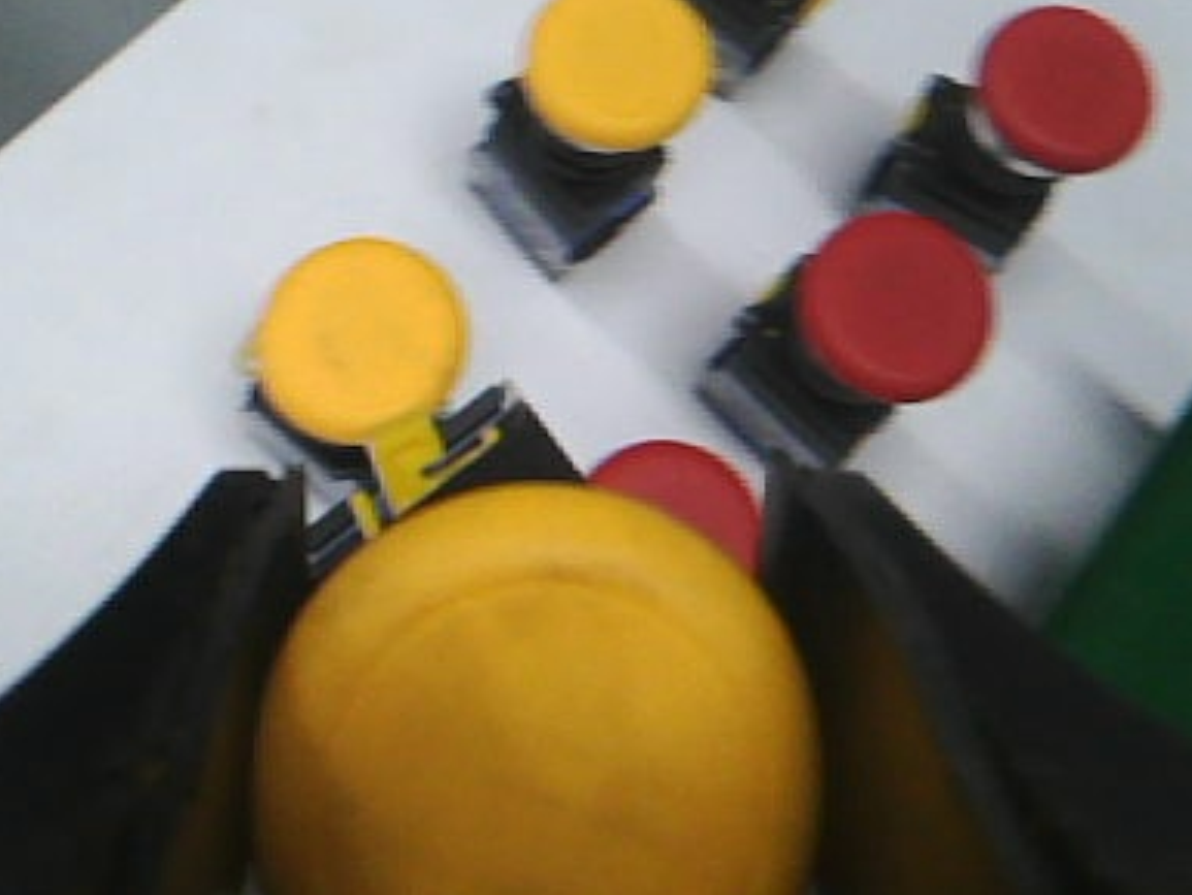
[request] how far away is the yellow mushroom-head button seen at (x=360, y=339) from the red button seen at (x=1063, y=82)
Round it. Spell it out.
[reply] six inches
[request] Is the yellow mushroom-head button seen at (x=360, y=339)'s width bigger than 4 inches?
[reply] no
